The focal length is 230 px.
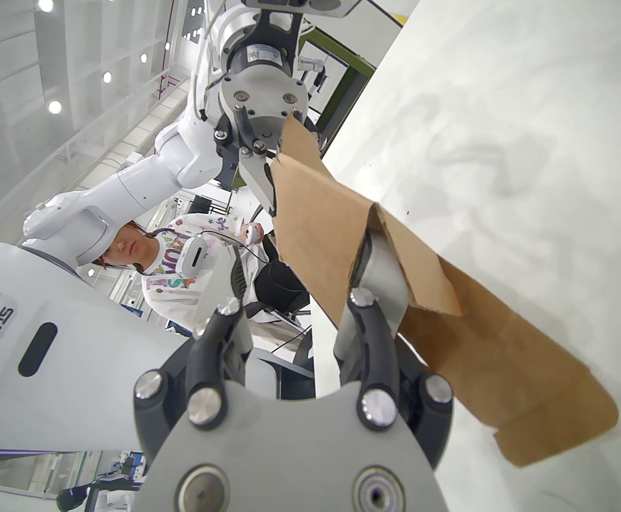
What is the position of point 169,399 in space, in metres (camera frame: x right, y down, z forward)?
(-0.040, 0.046, 0.066)

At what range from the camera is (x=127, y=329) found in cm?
38.5

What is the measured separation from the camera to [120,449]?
0.349 metres

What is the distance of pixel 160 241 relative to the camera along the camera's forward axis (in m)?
0.838

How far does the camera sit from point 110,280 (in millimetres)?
4844

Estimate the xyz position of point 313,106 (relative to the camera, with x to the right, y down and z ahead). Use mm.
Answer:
(62, -844, 1395)

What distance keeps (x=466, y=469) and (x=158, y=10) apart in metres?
8.140

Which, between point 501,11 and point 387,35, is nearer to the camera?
point 501,11

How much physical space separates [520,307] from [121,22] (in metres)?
7.120

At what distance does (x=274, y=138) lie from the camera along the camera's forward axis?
0.193m

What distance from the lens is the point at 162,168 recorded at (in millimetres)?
441

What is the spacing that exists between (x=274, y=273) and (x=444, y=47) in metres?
0.708

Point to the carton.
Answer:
[330,227]

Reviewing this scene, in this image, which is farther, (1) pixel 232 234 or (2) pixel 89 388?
(1) pixel 232 234

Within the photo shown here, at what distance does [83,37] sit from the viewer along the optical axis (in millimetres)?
3597

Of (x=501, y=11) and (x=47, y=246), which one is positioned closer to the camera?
(x=501, y=11)

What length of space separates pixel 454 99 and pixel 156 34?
7.928m

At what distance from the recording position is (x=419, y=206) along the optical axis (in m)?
0.288
